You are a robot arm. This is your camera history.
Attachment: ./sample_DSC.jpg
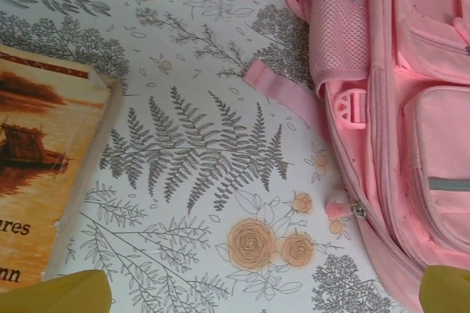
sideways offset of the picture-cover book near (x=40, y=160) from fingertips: left: 5in
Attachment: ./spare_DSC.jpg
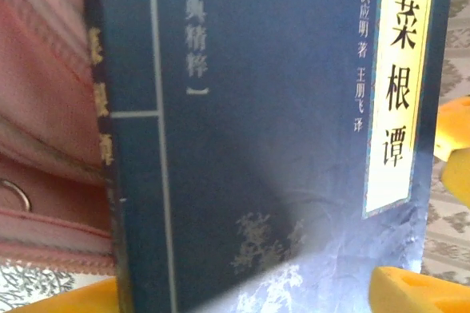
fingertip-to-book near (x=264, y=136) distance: 2in
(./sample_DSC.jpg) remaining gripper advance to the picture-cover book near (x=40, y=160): 4in
